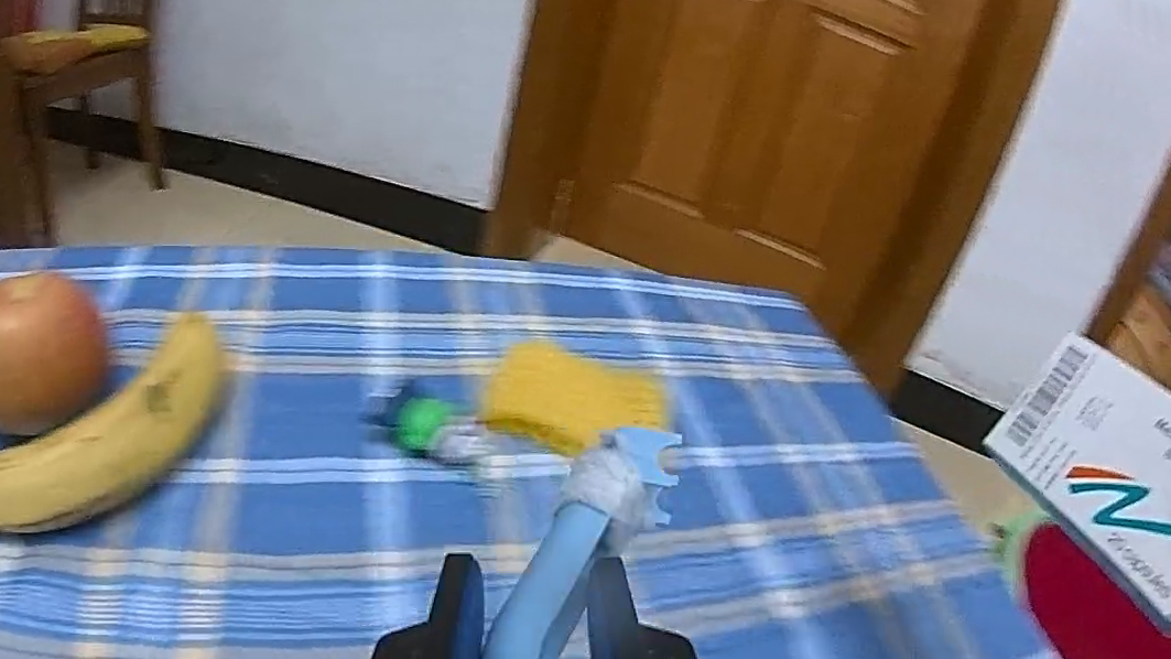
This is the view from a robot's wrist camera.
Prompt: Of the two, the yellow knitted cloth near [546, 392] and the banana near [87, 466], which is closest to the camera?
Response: the banana

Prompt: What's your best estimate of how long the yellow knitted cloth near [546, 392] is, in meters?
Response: 0.077 m.

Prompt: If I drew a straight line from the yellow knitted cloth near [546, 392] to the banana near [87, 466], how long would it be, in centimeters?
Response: Just about 19.3 cm.

